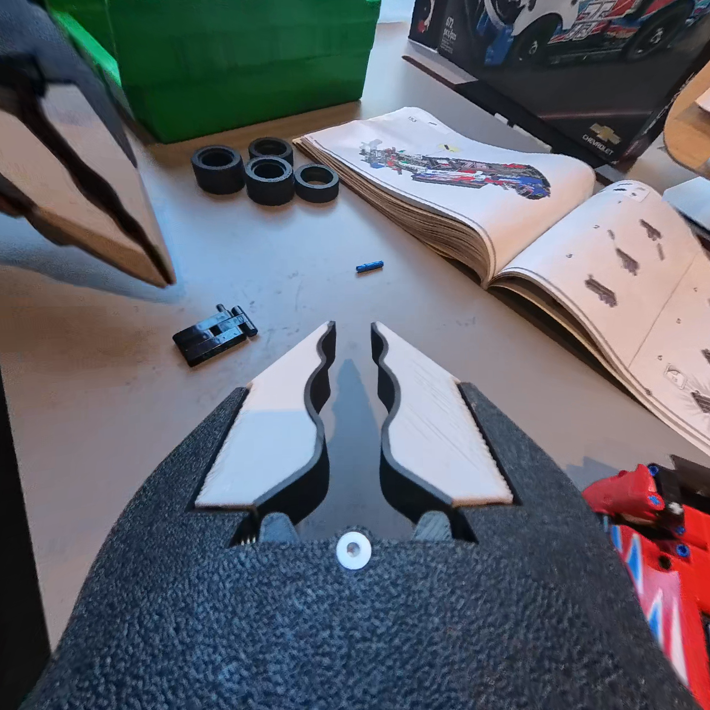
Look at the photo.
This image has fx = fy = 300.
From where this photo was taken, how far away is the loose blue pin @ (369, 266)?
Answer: 248 millimetres.
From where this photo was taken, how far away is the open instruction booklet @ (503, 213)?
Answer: 247 millimetres.
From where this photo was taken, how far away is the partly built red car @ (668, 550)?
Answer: 128 millimetres.
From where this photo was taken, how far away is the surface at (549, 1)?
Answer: 387 millimetres.
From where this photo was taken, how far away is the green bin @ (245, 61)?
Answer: 298 millimetres.
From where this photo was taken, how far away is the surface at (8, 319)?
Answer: 195 millimetres.
